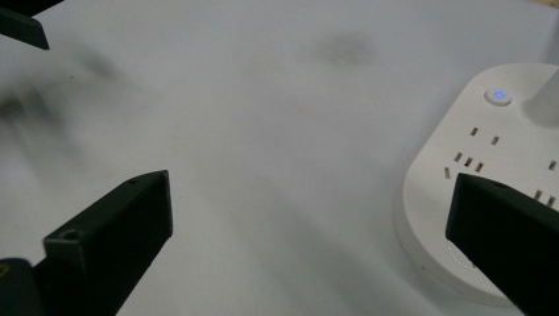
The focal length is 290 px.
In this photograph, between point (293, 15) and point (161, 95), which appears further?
point (293, 15)

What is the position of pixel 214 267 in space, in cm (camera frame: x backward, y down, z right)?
(-19.8, 7.6, -4.5)

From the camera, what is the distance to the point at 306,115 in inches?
9.90

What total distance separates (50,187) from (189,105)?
0.14 meters

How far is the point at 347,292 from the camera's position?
0.18 meters

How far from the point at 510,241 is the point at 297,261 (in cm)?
13.7

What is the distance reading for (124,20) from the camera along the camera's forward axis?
0.38 m

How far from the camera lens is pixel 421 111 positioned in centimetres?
23.4

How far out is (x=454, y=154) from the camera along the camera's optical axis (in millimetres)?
179

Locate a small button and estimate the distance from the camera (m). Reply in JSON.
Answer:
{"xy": [497, 95], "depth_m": 0.196}

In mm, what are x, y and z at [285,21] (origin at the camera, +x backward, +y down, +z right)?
(-323, -154, 7)

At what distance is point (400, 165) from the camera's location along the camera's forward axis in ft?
0.70

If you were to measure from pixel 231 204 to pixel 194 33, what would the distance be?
0.23m

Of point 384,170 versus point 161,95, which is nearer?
point 384,170

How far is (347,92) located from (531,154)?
0.449 ft

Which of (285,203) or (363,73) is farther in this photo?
(363,73)

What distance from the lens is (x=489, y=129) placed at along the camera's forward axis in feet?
0.61

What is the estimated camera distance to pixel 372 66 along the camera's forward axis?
0.27m
